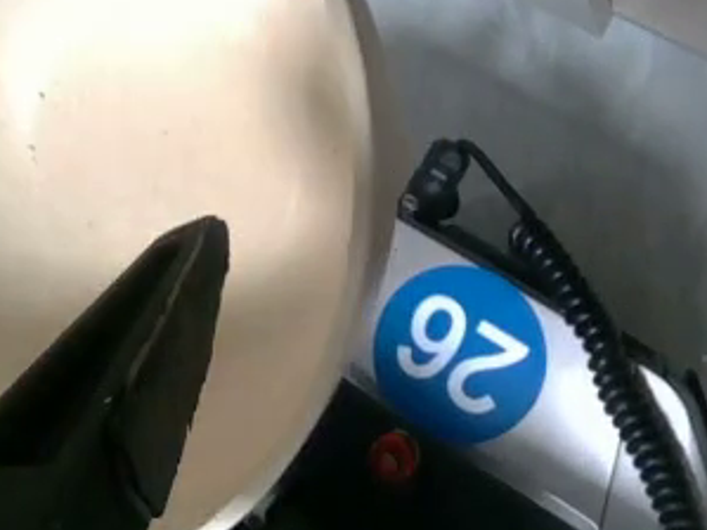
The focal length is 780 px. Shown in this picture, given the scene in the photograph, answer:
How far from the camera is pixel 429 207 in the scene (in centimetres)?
44.9

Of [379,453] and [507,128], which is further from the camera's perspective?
[507,128]

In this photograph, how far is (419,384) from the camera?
1.400ft

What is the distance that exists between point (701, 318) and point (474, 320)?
282mm

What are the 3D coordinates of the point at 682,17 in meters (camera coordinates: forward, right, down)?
(0.506, 0.227, -0.172)

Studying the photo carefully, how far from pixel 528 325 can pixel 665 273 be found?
0.258 m

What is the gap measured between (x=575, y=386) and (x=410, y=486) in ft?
0.365

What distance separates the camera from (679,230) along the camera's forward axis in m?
0.594

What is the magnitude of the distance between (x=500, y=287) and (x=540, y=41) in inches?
12.01

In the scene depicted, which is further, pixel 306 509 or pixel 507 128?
pixel 507 128

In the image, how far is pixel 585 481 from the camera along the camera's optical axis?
393mm

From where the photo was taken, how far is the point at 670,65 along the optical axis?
588mm

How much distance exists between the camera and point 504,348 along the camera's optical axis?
0.406 metres

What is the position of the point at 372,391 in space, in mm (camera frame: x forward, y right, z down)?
(440, 11, 71)

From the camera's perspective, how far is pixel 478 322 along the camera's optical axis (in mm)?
411

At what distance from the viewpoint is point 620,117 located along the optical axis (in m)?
0.605

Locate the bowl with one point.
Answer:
(1, 140)
